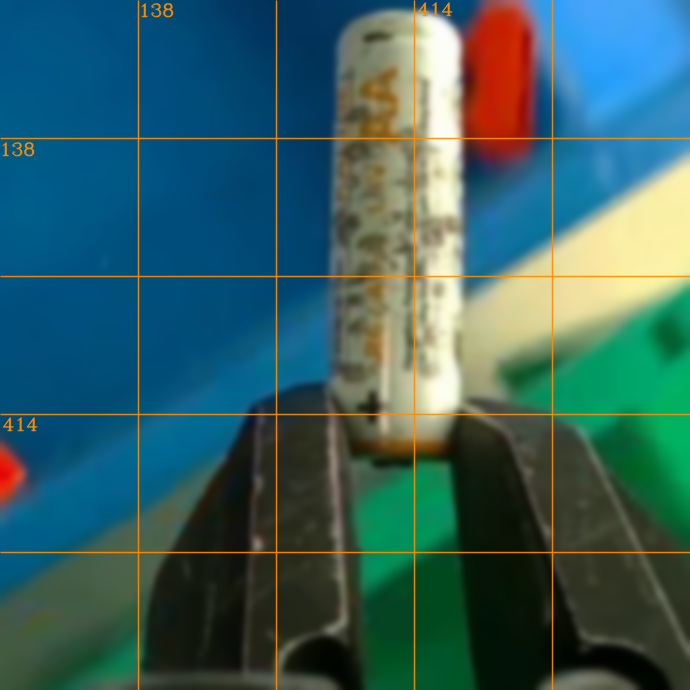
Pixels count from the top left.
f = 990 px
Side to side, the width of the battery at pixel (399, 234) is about 1.5 centimeters.
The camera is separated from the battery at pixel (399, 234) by 10.8 centimeters.
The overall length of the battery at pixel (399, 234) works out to 5.2 centimeters.
